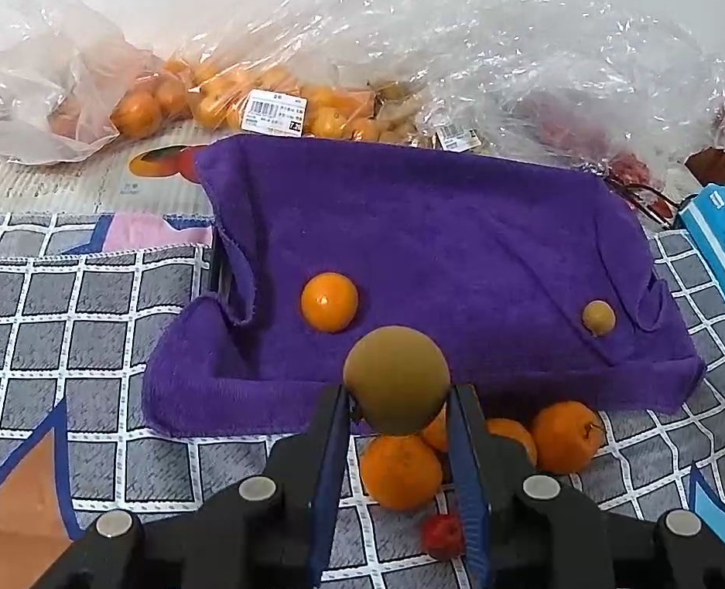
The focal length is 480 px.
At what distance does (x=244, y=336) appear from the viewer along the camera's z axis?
261mm

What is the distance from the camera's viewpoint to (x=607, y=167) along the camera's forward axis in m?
0.419

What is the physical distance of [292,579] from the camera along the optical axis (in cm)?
6.4

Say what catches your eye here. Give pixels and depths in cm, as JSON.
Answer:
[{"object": "small red fruit", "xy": [443, 534], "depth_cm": 20.9}, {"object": "purple-towel-lined tray", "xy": [443, 236], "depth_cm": 35.3}, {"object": "brown-green round fruit", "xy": [397, 379], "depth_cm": 11.2}]

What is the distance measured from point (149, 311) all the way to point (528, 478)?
9.80 inches

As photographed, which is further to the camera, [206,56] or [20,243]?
[206,56]

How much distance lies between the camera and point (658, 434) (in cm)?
27.1

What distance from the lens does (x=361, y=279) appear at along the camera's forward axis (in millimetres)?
314

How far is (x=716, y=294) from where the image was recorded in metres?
0.364

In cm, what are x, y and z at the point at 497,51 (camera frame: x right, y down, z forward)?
(11.2, -20.6, 35.3)

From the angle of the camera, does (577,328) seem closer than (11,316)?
No

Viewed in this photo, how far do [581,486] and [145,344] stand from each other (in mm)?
269

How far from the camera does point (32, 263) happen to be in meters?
0.271

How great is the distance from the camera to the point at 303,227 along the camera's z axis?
1.093 ft

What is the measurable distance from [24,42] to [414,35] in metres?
0.313

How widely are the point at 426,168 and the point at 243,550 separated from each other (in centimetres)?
34.3

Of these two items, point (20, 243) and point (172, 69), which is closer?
point (20, 243)

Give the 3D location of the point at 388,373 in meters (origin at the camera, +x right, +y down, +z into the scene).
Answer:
(0.006, 0.019, 0.112)
